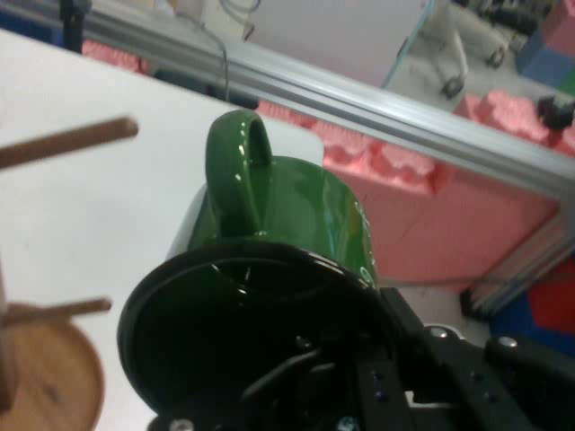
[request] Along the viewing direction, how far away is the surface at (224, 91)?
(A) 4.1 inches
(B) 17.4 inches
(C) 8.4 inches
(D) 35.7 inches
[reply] (D)
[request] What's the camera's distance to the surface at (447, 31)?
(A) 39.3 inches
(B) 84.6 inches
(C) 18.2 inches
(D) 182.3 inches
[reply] (B)
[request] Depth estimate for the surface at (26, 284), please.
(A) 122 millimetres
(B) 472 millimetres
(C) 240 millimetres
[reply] (B)
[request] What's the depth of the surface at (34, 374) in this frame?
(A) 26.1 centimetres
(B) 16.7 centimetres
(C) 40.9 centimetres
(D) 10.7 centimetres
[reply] (C)
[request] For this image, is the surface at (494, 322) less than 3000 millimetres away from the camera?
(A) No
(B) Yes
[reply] (B)
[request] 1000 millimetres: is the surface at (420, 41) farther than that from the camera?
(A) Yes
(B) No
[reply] (A)
